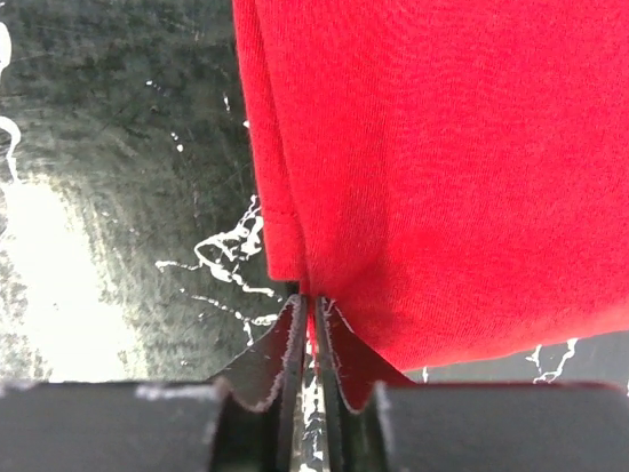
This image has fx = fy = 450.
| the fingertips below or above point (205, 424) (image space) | above |
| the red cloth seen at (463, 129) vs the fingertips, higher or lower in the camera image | higher |
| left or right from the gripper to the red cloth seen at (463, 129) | right |
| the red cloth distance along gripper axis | 2.8 centimeters |
